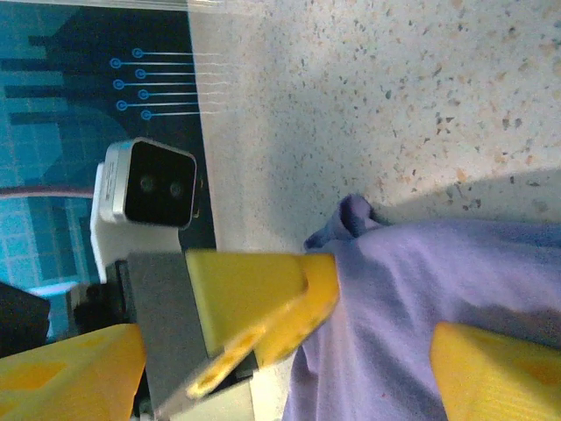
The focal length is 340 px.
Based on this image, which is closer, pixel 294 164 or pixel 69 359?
pixel 69 359

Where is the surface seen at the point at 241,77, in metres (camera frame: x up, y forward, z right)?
(0.125, 0.314, -0.037)

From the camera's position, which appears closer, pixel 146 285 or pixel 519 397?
pixel 519 397

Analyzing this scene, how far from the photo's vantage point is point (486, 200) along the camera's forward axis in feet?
0.312

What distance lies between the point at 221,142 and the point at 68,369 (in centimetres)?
40.1

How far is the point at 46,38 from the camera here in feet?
1.875

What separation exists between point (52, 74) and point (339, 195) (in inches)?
24.64

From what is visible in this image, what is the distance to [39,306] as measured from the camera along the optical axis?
185 mm

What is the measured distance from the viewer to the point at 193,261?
11.3 cm

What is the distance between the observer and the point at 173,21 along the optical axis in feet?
2.082

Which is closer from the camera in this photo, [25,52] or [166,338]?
[166,338]

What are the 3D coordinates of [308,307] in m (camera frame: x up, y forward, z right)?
(-0.039, 0.144, 0.011)

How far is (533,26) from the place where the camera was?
0.078 m

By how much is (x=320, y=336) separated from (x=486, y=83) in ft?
0.418

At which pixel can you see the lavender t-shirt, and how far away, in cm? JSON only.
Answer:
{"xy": [421, 281], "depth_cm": 11.0}

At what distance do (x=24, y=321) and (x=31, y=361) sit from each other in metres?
0.133

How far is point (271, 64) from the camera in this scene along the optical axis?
23.9 cm

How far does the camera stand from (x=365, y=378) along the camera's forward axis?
130mm
